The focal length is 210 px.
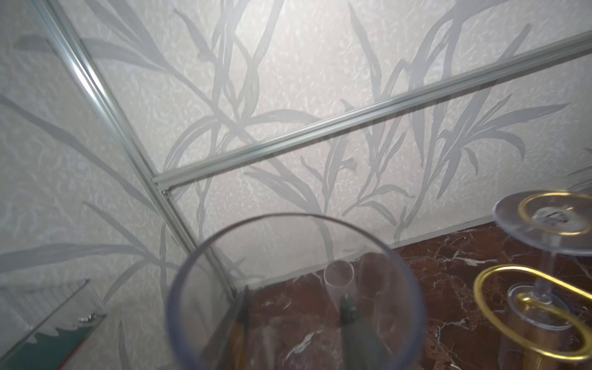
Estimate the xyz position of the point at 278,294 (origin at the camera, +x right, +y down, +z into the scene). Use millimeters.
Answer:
(-9, 58, 117)

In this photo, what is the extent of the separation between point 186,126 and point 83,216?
10.09 inches

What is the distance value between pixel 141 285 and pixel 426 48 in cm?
79.7

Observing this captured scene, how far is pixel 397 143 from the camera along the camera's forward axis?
547 mm

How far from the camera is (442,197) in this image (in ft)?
2.001

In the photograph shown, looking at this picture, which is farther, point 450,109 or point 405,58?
point 450,109

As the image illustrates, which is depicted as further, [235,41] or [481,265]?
[481,265]

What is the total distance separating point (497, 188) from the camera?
60.5 centimetres

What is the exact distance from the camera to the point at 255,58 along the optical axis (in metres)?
0.457

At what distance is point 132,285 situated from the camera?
17.04 inches

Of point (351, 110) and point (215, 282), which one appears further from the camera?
point (351, 110)

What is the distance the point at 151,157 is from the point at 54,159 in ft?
0.586

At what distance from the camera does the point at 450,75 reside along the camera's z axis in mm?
488

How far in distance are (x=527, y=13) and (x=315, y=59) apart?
46.1 centimetres

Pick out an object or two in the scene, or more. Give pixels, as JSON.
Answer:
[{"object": "glass", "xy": [288, 288]}]

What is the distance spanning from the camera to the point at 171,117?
0.494 metres

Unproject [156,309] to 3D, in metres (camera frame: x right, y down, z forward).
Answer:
(-0.315, 0.265, 0.470)

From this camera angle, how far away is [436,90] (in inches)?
18.15
